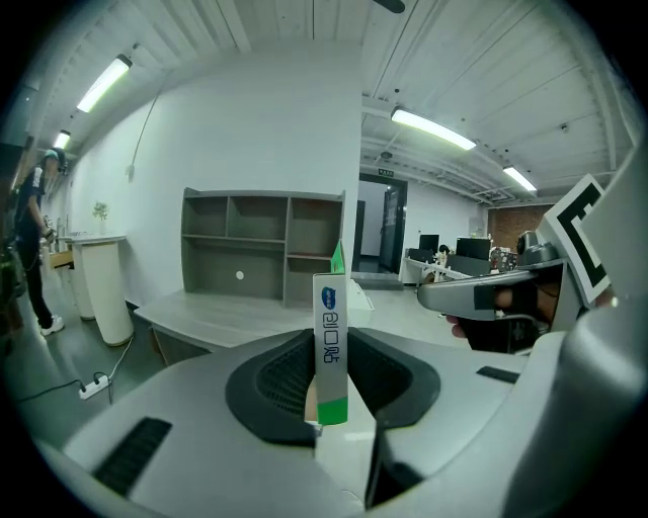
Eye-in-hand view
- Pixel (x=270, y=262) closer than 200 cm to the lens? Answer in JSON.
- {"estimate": true}
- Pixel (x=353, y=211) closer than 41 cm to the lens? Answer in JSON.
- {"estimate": false}
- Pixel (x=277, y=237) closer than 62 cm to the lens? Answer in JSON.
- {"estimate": false}
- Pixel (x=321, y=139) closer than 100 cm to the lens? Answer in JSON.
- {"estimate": true}
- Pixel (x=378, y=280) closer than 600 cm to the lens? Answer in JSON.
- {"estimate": true}
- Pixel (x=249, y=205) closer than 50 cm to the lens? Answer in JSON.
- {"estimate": false}
